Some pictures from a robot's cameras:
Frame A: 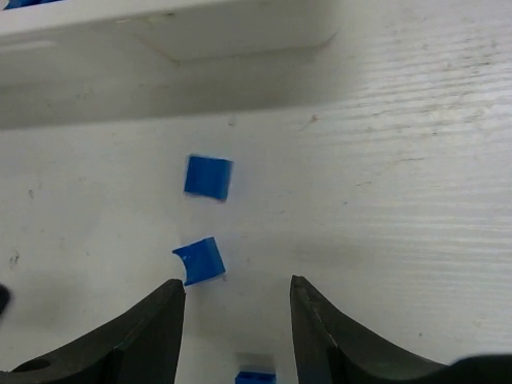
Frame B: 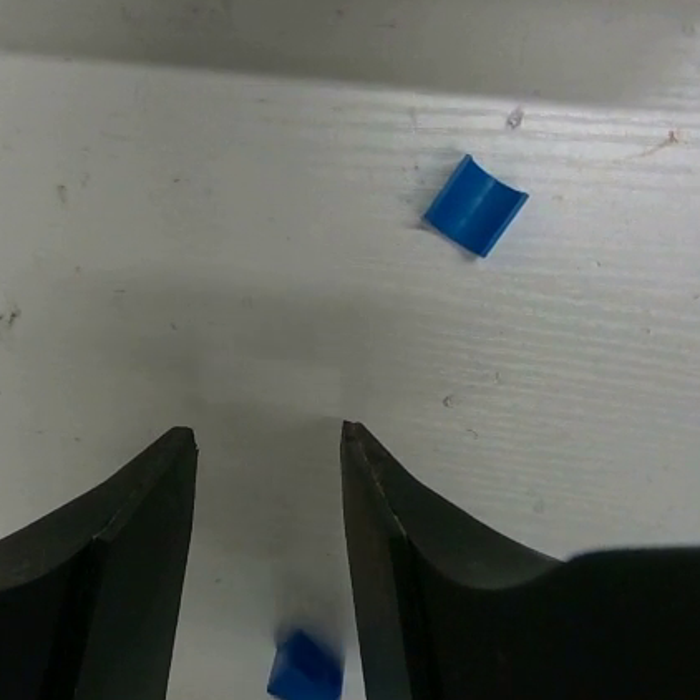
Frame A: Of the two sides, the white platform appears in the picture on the right.
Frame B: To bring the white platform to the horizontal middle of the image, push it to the right.
